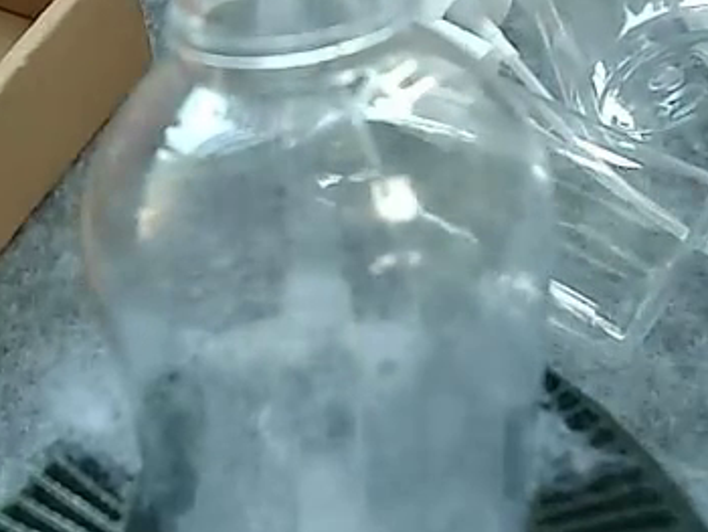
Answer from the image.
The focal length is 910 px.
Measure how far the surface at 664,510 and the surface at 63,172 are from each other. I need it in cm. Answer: 18.0cm
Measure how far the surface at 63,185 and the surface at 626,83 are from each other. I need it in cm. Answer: 14.7cm
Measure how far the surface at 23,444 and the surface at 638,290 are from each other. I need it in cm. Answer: 14.0cm
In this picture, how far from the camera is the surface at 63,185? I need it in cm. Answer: 23.3cm
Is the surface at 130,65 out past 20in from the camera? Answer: nope
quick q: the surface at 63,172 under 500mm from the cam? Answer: yep
